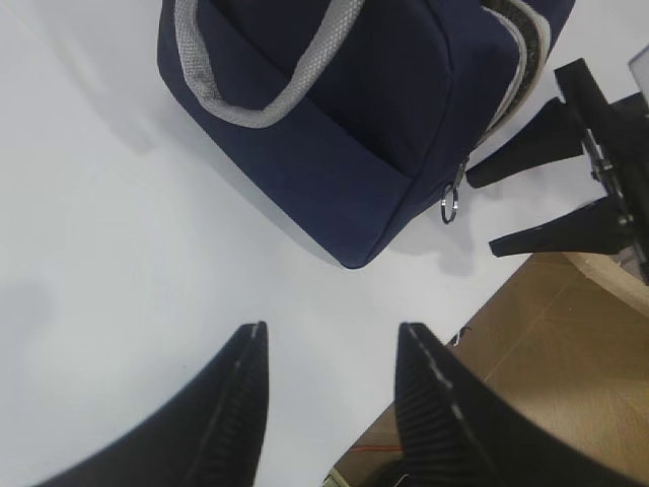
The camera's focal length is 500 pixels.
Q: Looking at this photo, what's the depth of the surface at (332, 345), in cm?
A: Roughly 33.8 centimeters from the viewpoint.
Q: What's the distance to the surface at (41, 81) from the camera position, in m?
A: Depth: 0.394 meters.
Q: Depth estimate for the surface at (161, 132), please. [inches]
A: The depth is 15.4 inches.
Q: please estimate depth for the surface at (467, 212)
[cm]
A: It's 40.5 centimeters away.
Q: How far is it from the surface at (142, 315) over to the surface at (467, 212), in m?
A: Roughly 0.257 meters in a straight line.
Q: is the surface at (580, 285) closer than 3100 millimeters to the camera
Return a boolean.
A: True
